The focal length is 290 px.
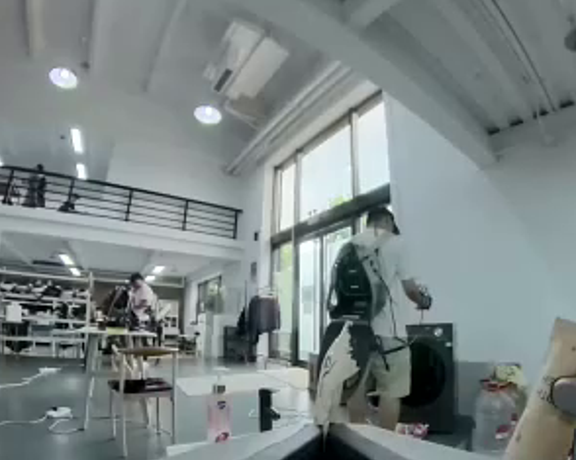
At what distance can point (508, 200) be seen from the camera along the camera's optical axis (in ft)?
7.19

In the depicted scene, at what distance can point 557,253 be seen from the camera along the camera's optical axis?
1771 mm

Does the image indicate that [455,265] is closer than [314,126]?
Yes

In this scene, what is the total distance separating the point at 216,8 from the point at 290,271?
4449mm

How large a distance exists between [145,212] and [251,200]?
210.9 cm

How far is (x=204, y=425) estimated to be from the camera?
1.99 m

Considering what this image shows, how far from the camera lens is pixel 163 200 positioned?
18.953 feet

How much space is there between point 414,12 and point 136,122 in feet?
18.67

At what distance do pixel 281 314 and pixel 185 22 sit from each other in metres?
5.21

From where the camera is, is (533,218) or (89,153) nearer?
(533,218)

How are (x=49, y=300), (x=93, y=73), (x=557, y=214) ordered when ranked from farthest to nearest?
1. (x=93, y=73)
2. (x=49, y=300)
3. (x=557, y=214)

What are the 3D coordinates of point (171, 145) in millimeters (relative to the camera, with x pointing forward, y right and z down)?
(6025, -2403, -1764)

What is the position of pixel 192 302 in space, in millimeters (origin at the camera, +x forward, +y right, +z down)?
(6004, -2012, 1476)

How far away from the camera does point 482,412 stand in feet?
4.78

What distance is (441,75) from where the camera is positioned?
1.86 m

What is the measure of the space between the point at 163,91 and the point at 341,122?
140.23 inches

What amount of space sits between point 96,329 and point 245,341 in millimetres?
3692

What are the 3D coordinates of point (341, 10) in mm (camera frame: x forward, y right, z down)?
(1416, 253, -1180)

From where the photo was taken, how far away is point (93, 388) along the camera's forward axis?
2665 mm

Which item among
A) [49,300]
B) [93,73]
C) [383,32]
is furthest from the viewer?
[93,73]

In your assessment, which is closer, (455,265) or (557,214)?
(557,214)

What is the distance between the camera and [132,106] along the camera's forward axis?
222.46 inches

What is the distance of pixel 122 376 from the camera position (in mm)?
1497
